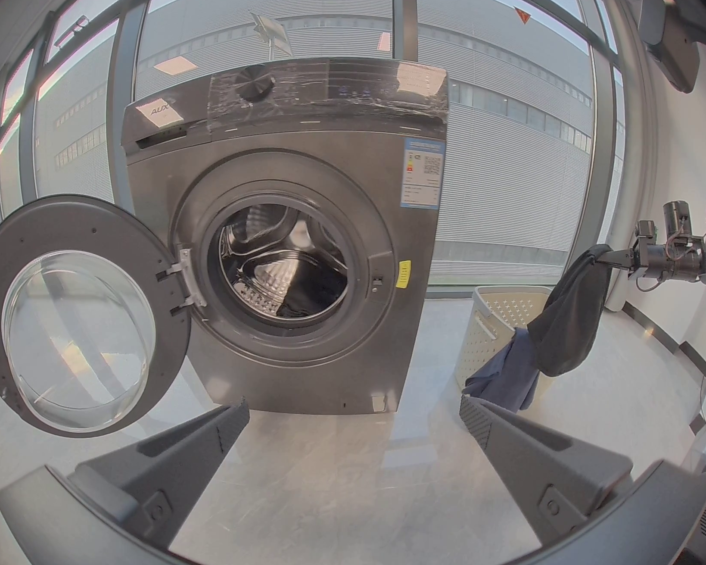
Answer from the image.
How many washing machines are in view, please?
Just one.
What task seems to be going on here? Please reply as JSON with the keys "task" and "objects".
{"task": "handling laundry at a washing machine", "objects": ["washing machine", "laundry basket", "dark clothes"]}
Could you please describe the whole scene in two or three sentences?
A dark grey front-loading appliance stands in front of large windows with its round door open to the left. To its right is a pale perforated basket with dark fabric at it, and another robotic gripper holds a piece of that fabric. The jaws of the camera's own gripper reach in from the bottom of the view, over a pale, shiny floor.
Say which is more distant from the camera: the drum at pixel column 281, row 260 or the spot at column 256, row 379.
drum at pixel column 281, row 260
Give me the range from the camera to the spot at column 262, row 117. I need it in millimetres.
276
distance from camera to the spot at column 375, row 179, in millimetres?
333
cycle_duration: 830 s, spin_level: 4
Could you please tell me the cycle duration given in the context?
830 s
